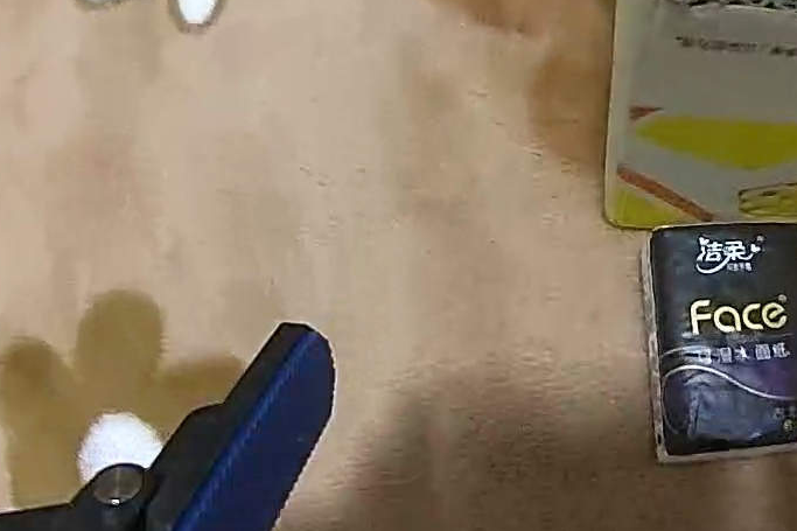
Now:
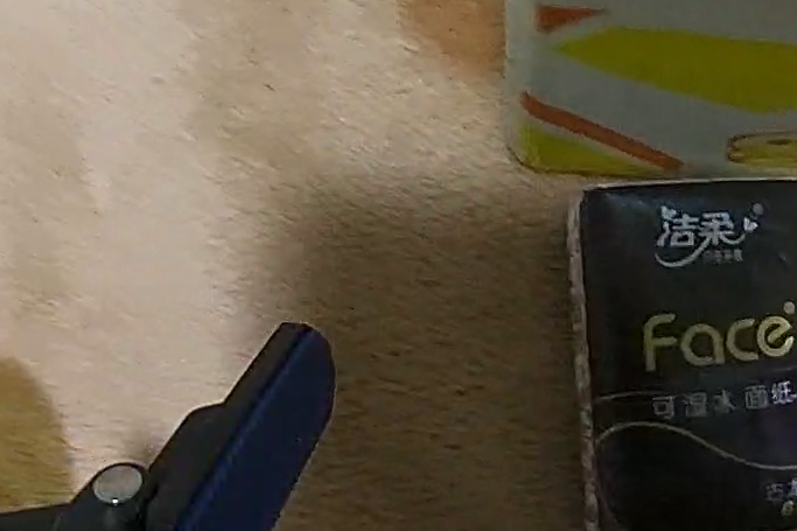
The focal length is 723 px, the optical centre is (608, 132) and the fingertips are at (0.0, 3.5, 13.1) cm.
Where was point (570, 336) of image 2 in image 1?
[645, 324]
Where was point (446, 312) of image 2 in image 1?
[563, 315]
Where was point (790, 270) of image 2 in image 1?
[783, 274]
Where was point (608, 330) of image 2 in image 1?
[667, 312]
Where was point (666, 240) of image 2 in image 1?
[703, 258]
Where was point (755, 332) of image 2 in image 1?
[761, 311]
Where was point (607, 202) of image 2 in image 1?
[666, 236]
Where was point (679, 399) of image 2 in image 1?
[713, 352]
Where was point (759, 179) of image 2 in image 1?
[761, 221]
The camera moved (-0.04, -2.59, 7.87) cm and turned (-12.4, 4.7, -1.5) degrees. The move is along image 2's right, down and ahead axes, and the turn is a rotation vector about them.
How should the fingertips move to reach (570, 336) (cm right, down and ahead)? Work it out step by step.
In image 1: (645, 324)
Lens distortion: small
Corrected for the turn = (645, 324) rotated by (12.4, -4.7, 1.5) degrees = (582, 163)
Disparity in y = 163 - 336 = -173 px
Pixels from centre = 163 - 132 = 31 px
Depth = (focal length × move down - pixels from centre × move ahead) / disparity = (723 × (-2.59) - 31 × 7.87) / (-173) = (-1872.57 - 243.97) / (-173) = -2116.54 / (-173) = 12.2 cm
Right of the camera ≈ -0.7 cm
Down from the camera ≈ 3.6 cm
Offset = (right, down, depth) - fingertips = (-0.7, 3.6, 12.2) - (0.0, 3.5, 13.1) = (-0.7, 0.1, -0.9) cm
Between the fingers? yes
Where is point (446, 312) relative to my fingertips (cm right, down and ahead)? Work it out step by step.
In image 1: (563, 315)
Lens distortion: small
Corrected for the turn = (563, 315) rotated by (12.4, -4.7, 1.5) degrees = (502, 154)
Disparity in y = 154 - 312 = -158 px
Pixels from centre = 154 - 132 = 22 px
Depth = (focal length × move down - pixels from centre × move ahead) / disparity = (723 × (-2.59) - 22 × 7.87) / (-158) = (-1872.57 - 173.14) / (-158) = -2045.71 / (-158) = 12.9 cm
Right of the camera = (x - centre x) × depth / focal length = (446 - 608) × 12.9 / 723 = -2.9 cm
Down from the camera = (y - centre y) × depth / focal length = (312 - 132) × 12.9 / 723 = 3.2 cm
Offset = (right, down, depth) - fingertips = (-2.9, 3.2, 12.9) - (0.0, 3.5, 13.1) = (-2.9, -0.3, -0.2) cm
Between the fingers? maybe
